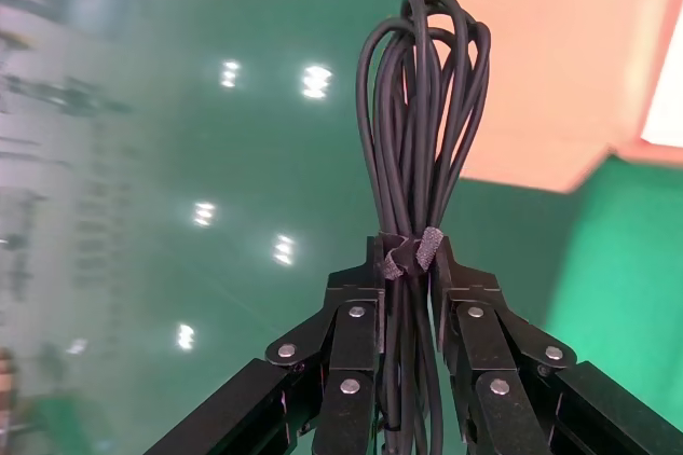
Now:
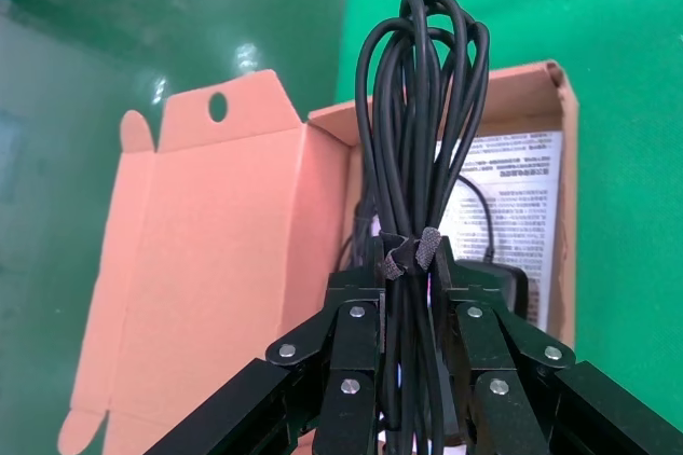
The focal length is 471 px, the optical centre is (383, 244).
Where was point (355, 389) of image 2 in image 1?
on the gripper
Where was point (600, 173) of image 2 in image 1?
out of view
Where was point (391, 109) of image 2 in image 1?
moved
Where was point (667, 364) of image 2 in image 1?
out of view
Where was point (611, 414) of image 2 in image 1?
on the gripper
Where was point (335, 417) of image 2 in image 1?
on the gripper
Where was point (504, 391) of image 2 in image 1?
on the gripper
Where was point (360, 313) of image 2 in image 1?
on the gripper
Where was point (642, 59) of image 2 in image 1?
out of view
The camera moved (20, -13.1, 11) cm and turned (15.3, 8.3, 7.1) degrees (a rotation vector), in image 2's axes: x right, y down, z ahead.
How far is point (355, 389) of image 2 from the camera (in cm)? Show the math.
In image 1: it moves with the camera, so can't triangulate
Estimated depth ≈ 9.4 cm
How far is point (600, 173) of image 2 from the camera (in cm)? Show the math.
In image 1: out of view, so can't triangulate
Estimated depth ≈ 26.6 cm
